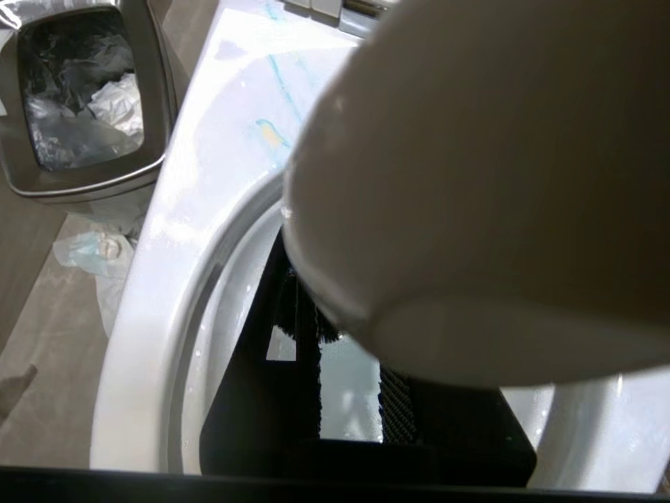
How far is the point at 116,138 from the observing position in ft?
1.596

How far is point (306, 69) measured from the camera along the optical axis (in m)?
0.308

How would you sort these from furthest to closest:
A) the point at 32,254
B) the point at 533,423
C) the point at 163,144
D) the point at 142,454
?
the point at 32,254 > the point at 163,144 > the point at 533,423 > the point at 142,454

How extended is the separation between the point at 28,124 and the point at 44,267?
0.343 meters

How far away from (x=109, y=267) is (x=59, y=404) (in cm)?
22.4

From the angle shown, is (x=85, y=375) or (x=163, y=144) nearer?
(x=163, y=144)

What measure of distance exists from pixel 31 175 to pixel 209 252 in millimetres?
250

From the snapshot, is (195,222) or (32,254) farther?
(32,254)

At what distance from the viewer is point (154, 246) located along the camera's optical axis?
11.70 inches

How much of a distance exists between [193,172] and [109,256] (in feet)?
1.546

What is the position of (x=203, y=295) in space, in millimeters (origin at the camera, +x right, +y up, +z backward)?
(-98, -32, -326)

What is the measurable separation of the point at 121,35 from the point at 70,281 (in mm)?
399

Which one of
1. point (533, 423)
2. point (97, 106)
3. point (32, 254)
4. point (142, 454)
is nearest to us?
point (142, 454)

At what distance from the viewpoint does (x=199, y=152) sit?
0.998 feet

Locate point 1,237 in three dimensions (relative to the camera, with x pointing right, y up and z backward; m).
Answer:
(-0.460, 0.020, -0.581)

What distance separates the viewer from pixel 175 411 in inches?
12.31

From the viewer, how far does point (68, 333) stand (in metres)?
0.679

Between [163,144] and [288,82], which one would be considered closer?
[288,82]

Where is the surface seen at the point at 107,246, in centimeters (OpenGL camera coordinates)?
(-36.5, 0.9, -69.1)

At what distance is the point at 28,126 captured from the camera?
42.7cm

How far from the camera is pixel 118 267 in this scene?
2.263 feet

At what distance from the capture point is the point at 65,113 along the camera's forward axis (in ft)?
1.540

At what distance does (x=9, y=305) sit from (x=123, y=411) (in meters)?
0.517
